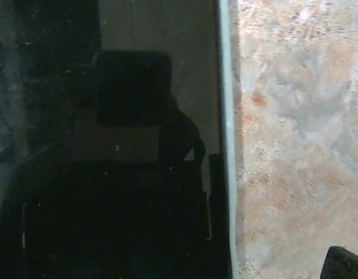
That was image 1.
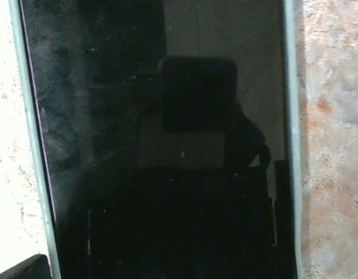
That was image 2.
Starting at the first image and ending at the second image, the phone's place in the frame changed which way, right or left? right
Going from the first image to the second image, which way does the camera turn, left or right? left
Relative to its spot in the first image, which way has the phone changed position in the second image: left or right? right
